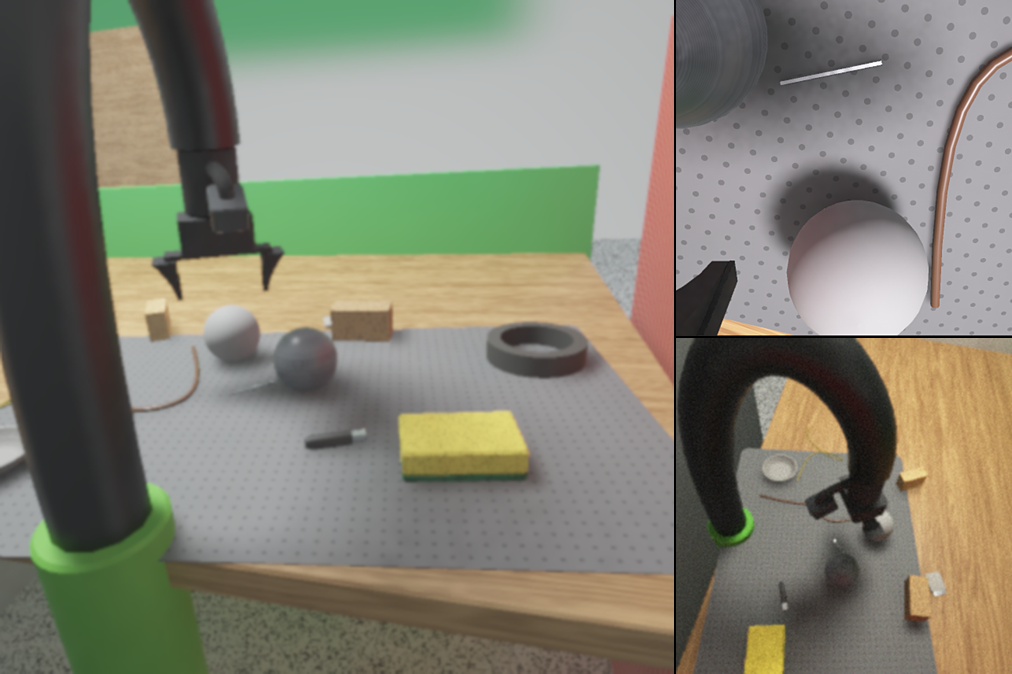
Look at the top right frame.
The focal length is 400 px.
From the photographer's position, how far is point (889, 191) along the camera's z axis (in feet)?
0.691

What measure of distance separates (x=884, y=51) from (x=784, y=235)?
11.2 centimetres

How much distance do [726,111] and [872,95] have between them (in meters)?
0.073

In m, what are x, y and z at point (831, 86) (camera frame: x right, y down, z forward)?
(-0.005, -0.038, 0.185)

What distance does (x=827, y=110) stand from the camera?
19.0cm

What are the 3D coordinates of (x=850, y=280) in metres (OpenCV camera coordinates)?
(0.003, 0.045, 0.158)

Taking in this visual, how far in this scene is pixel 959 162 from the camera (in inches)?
8.03

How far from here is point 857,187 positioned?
20.9 centimetres

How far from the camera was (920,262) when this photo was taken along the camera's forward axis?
0.173 metres

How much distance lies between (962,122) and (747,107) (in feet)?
0.337

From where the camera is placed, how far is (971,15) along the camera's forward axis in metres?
0.172

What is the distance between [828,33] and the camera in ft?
0.573

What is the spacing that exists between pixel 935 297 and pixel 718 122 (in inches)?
6.23

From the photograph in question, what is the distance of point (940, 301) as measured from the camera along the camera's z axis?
246 mm

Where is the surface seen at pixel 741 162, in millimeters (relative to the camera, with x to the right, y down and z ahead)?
(-52, -3, 201)

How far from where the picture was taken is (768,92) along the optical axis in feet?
0.609
